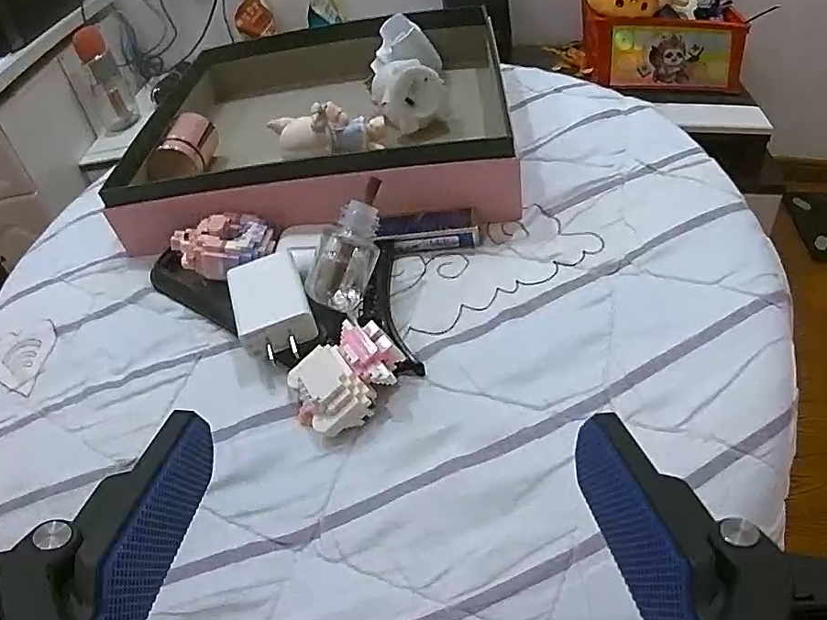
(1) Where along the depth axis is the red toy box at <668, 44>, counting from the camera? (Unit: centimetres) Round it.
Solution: The red toy box at <668, 44> sits about 93 cm away.
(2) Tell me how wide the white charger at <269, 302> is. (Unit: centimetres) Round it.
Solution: 4 cm
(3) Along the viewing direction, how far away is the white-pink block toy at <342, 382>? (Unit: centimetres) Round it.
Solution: Its depth is about 25 cm.
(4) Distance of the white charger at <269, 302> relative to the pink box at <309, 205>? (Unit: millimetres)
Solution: ~83 mm
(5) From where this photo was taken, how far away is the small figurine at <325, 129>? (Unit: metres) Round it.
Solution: I'd estimate 0.38 m.
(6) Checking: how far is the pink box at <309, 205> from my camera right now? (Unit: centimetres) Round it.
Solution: Its depth is about 35 cm.
